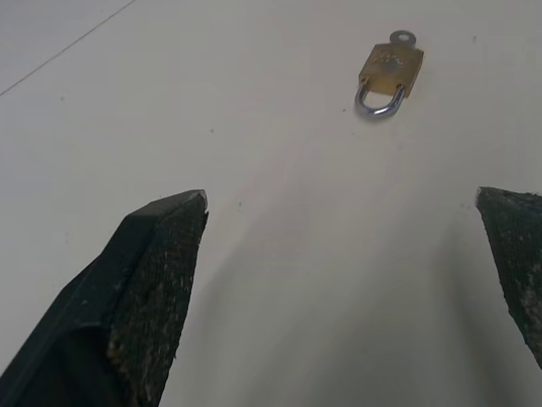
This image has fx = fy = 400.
Query: Measure the width of the brass padlock from the image.
Result: 0.023 meters
Query: how far away is the brass padlock from the camera in this shot
Result: 0.173 meters
